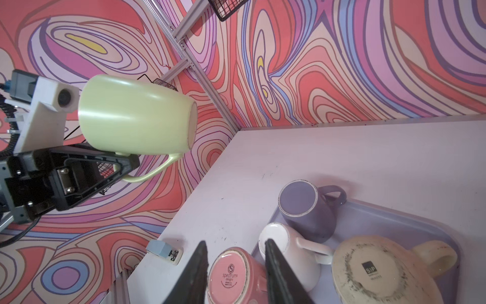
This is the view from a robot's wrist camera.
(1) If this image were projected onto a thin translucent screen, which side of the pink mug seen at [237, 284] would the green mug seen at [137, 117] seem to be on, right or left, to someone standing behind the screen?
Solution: right
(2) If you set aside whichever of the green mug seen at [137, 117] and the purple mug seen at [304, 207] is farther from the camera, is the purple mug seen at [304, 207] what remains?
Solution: no
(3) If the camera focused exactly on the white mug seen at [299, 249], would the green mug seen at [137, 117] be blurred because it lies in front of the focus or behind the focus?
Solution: in front of the focus
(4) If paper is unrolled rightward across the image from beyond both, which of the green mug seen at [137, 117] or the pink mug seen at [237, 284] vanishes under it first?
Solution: the green mug
